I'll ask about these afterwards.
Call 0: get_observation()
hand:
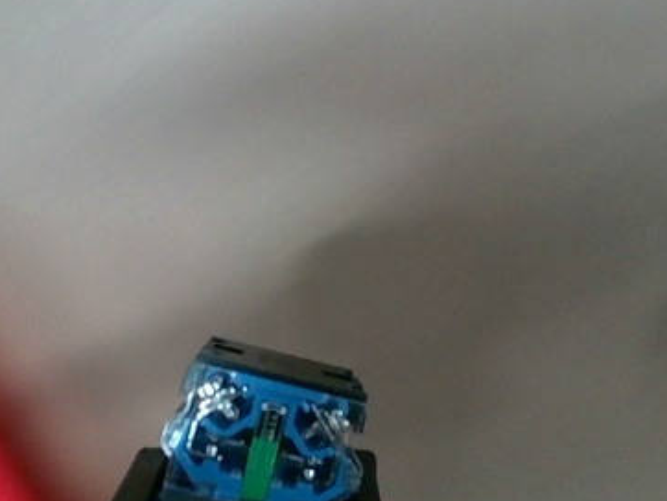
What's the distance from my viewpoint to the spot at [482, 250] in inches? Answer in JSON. {"value_in": 9.0}
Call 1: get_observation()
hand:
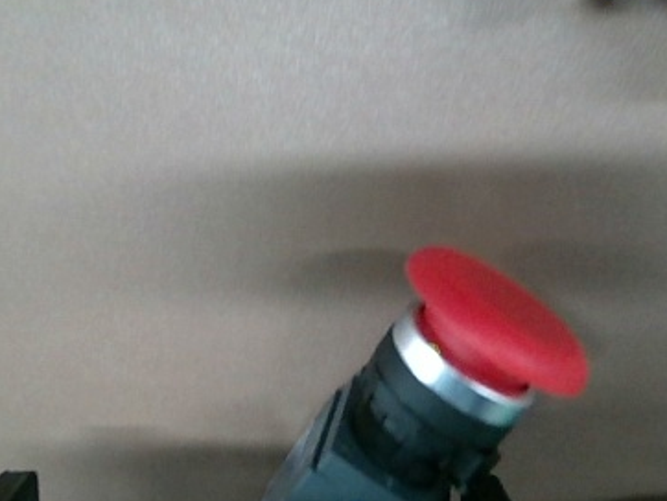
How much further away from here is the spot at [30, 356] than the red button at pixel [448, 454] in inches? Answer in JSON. {"value_in": 1.3}
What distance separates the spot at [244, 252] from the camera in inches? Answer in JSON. {"value_in": 6.5}
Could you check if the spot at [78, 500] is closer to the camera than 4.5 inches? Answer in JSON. {"value": false}
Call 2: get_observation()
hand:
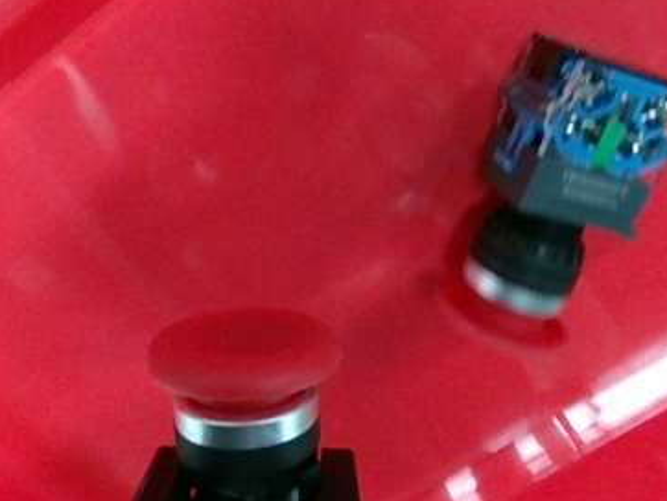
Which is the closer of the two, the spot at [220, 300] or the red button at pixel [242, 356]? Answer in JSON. {"value": "red button at pixel [242, 356]"}
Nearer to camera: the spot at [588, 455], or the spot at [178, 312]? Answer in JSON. {"value": "spot at [178, 312]"}
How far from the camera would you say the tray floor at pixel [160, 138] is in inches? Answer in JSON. {"value_in": 7.3}
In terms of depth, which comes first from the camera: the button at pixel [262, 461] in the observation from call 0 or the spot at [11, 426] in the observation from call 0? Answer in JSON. {"value": "button at pixel [262, 461] in the observation from call 0"}
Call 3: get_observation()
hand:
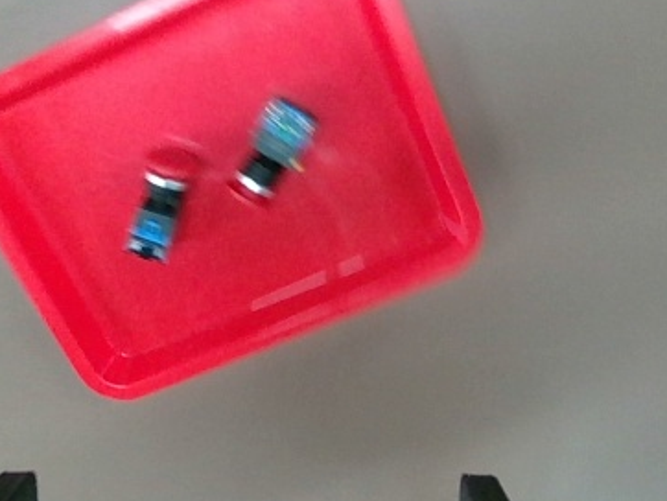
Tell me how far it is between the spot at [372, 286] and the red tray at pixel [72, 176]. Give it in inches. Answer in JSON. {"value_in": 9.5}
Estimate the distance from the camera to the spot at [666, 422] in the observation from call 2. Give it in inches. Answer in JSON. {"value_in": 10.2}
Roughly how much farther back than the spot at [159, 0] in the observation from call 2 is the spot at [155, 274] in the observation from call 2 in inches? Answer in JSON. {"value_in": 1.5}
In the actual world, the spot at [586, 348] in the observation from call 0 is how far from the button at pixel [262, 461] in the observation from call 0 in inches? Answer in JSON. {"value_in": 5.6}
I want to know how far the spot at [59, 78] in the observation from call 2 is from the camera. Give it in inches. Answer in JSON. {"value_in": 6.8}
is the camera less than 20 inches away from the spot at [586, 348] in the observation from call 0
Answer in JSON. {"value": true}
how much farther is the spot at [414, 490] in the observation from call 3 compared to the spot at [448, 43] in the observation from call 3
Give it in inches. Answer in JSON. {"value_in": 5.7}
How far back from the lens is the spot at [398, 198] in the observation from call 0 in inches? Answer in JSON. {"value_in": 8.7}
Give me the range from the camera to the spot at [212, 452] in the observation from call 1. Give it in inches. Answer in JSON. {"value_in": 7.0}
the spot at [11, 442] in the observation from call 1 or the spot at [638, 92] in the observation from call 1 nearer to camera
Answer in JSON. {"value": "spot at [638, 92] in the observation from call 1"}
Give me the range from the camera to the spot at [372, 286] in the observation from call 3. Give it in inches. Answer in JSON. {"value_in": 21.3}
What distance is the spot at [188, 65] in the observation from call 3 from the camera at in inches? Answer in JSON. {"value_in": 19.7}
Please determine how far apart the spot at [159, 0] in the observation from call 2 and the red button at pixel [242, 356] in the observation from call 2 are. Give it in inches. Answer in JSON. {"value_in": 3.5}
